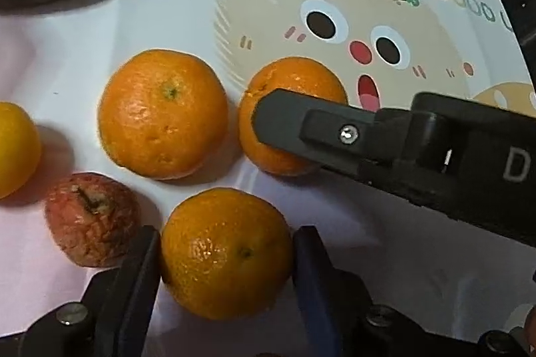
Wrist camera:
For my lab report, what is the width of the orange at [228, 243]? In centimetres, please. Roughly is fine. 4cm wide.
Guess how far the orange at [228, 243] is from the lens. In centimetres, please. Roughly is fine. The depth is 11cm.
